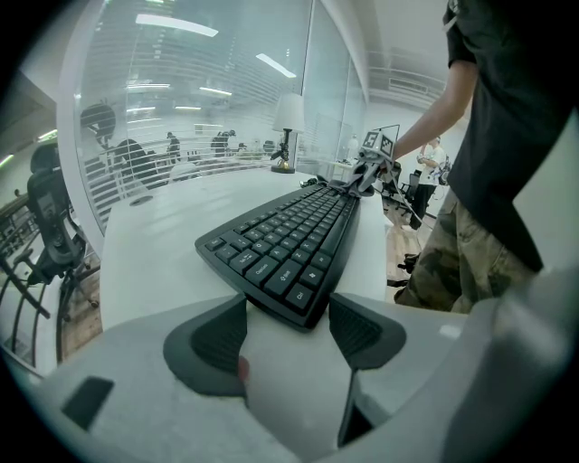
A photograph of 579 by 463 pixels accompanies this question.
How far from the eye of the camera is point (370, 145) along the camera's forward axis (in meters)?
0.333

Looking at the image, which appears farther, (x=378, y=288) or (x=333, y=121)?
(x=333, y=121)

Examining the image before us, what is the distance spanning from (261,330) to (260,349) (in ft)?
0.048

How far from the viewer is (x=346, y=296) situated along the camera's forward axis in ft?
0.264

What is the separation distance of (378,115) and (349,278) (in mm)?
4137

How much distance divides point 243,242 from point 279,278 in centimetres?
5.4

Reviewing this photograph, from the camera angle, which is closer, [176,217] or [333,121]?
[176,217]

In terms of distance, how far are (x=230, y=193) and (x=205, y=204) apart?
87 mm

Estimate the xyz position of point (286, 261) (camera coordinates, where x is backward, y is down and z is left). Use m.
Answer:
(-0.124, 0.030, 0.004)

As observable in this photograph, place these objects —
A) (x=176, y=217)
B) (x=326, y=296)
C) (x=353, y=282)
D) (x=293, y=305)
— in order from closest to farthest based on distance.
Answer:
(x=293, y=305), (x=326, y=296), (x=353, y=282), (x=176, y=217)

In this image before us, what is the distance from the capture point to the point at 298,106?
48.8cm

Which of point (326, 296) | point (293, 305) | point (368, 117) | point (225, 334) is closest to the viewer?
point (225, 334)

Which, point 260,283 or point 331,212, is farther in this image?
point 331,212

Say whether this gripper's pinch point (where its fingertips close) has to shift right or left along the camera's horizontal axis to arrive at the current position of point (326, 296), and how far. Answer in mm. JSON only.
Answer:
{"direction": "right", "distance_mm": 24}

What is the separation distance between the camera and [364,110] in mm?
2267

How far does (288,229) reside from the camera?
0.151m

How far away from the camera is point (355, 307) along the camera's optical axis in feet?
0.211

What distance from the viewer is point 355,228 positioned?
8.64 inches

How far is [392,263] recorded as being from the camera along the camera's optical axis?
130.5 centimetres

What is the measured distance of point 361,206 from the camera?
36.8cm

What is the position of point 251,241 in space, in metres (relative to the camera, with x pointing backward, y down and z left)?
(-0.141, 0.013, 0.040)

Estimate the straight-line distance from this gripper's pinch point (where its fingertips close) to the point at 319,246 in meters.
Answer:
0.052

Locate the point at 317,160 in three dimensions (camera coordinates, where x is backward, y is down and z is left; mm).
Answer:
(-1185, -646, -249)

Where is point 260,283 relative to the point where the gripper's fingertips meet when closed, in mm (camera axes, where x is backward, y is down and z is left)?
(9, -12, 31)

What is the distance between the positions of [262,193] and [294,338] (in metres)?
0.321

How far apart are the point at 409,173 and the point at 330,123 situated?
2986mm

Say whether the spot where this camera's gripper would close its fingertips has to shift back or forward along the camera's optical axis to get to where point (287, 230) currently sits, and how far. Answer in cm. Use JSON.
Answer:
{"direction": "forward", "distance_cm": 4.2}
